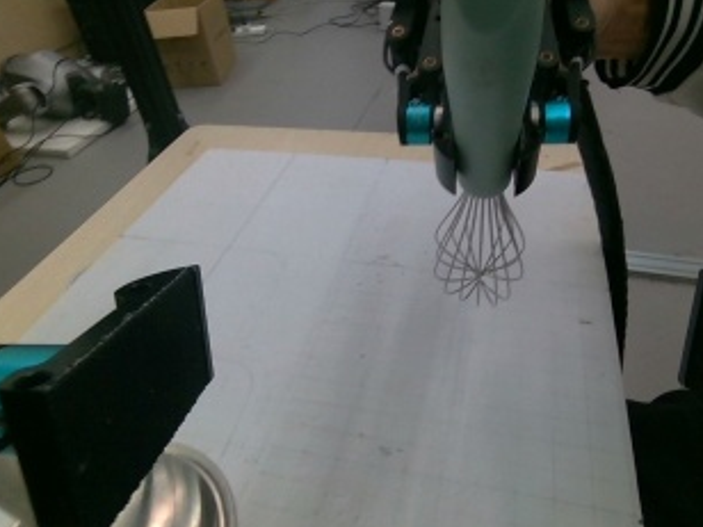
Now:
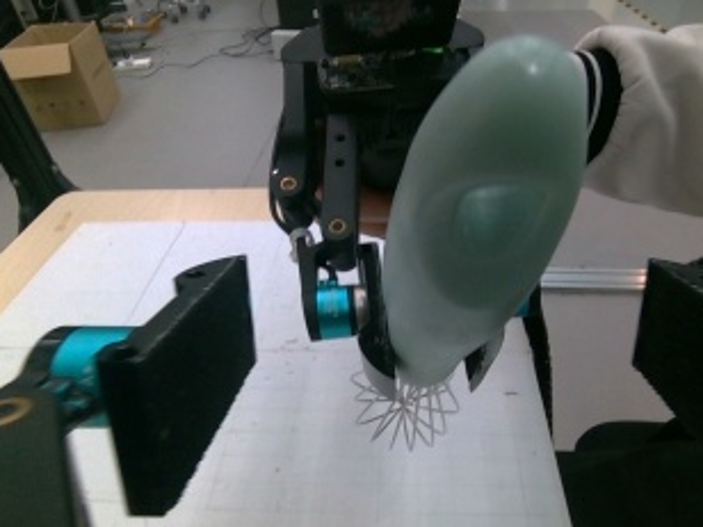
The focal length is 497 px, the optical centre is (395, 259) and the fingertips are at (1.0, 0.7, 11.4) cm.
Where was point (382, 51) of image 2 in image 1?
out of view
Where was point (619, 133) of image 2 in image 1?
out of view
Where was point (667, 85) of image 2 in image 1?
out of view
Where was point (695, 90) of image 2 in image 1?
out of view
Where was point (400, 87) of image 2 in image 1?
out of view
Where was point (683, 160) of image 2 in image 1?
out of view
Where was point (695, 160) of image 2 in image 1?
out of view
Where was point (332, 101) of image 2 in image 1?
out of view
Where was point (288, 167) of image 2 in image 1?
[400, 18]
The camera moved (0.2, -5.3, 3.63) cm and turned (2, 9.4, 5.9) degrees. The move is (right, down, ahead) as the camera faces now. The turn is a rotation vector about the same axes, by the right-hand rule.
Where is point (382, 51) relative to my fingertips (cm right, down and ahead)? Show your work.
Same point in image 1: out of view, so can't triangulate
Estimated depth ≈ 16.9 cm
Right of the camera = (x − centre x) × depth ÷ focal length = (382 − 395) × 16.9 ÷ 497 = -0.4 cm
Down from the camera = (y − centre y) × depth ÷ focal length = (51 − 259) × 16.9 ÷ 497 = -7.1 cm
From the fingertips = (right, down, depth) − fingertips = (-0.4, -7.1, 16.9) − (1.0, 0.7, 11.4) = (-1.4, -7.8, 5.5) cm
Is that point where the fingertips would close? no
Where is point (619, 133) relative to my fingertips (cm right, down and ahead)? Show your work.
Same point in image 1: out of view, so can't triangulate
Estimated depth ≈ 26.0 cm
Right of the camera = (x − centre x) × depth ÷ focal length = (619 − 395) × 26.0 ÷ 497 = 11.7 cm
Down from the camera = (y − centre y) × depth ÷ focal length = (133 − 259) × 26.0 ÷ 497 = -6.6 cm
From the fingertips = (right, down, depth) − fingertips = (11.7, -6.6, 26.0) − (1.0, 0.7, 11.4) = (10.7, -7.3, 14.6) cm
Is that point where the fingertips would close? no
